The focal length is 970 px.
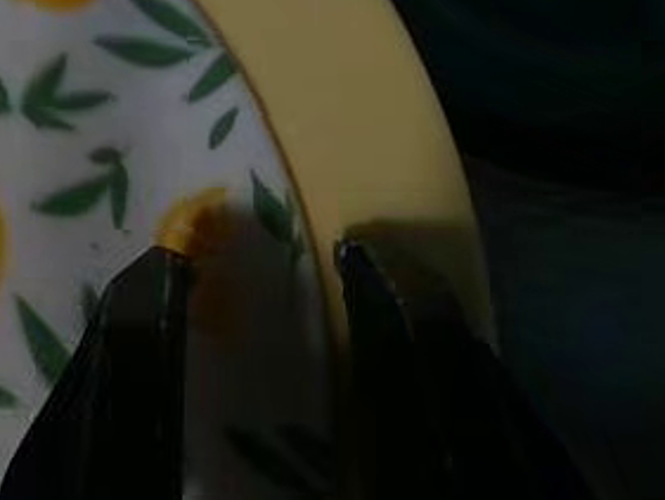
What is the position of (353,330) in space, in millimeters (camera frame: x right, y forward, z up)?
(2, 105, -8)

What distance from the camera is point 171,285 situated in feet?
0.31

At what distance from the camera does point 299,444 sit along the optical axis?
10.8cm

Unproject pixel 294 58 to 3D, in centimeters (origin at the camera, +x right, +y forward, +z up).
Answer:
(-0.4, 11.3, 2.2)

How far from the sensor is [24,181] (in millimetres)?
119

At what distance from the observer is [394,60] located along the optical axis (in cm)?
10.9

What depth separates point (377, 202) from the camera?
110 mm

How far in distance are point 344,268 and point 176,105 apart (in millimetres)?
29

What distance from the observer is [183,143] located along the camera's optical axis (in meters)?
0.12

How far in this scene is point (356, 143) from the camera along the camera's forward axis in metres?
0.11

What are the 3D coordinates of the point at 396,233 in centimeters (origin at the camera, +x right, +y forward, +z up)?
(0.7, 10.9, 0.2)

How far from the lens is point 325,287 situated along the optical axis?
0.11 metres

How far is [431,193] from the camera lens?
0.11 metres

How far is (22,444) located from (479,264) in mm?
52

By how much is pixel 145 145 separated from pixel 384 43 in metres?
0.03

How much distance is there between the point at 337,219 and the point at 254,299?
0.01 meters
